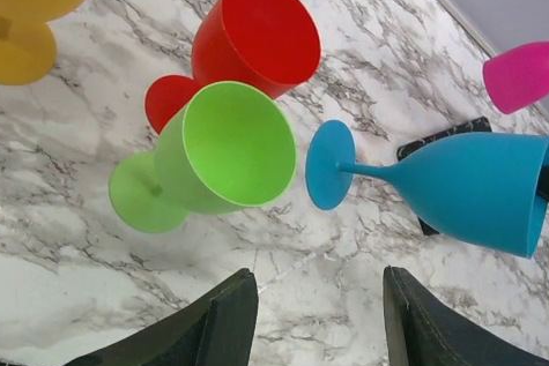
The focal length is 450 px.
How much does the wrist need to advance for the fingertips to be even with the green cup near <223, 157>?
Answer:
184 millimetres
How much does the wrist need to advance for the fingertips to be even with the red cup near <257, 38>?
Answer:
264 millimetres
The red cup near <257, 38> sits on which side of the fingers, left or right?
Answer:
left
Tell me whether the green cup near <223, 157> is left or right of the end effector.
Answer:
left
